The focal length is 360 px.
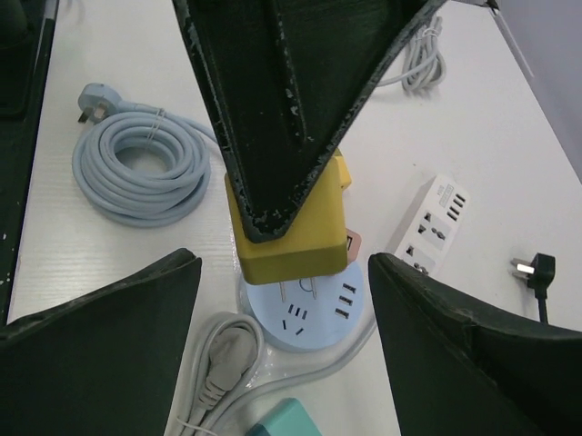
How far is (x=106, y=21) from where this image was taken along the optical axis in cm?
40.3

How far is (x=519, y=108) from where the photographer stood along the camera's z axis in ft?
1.849

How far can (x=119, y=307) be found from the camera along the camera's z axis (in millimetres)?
86

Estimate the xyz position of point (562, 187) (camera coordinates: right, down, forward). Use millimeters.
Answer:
(396, -40, 510)

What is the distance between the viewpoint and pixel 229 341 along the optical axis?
258mm

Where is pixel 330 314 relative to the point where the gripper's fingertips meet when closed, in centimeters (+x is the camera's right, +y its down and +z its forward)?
(3.8, 6.5, 15.0)

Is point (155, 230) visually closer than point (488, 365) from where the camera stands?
No

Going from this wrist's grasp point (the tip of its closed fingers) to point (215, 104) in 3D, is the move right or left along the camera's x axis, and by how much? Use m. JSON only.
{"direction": "left", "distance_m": 0.018}

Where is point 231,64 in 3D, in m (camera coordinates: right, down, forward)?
(-0.016, -0.041, 0.098)

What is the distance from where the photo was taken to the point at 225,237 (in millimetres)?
332

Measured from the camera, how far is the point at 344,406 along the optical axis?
0.298m

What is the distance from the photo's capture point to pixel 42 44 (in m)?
0.365

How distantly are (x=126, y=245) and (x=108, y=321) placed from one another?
0.812 ft

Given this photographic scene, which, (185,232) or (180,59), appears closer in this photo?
(185,232)

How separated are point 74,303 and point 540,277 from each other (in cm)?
44.7

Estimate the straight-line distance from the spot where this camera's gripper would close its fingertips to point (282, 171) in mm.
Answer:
49

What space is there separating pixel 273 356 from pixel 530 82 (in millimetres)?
637

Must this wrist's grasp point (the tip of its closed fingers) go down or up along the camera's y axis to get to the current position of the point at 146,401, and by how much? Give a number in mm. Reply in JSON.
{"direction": "down", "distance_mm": 33}

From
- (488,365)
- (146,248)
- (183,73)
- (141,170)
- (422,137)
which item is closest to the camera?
(488,365)

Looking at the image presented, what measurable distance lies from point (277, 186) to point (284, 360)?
0.226 m

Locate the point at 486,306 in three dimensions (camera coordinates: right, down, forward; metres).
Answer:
(0.050, 0.023, 0.089)

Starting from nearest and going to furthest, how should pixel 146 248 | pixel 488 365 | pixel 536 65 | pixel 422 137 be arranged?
pixel 488 365 → pixel 146 248 → pixel 422 137 → pixel 536 65

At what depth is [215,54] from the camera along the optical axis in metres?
0.096

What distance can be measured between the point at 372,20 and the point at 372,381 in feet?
0.988

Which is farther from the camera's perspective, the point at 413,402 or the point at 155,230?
the point at 155,230

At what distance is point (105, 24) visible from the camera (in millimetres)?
400

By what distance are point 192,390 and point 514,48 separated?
2.476ft
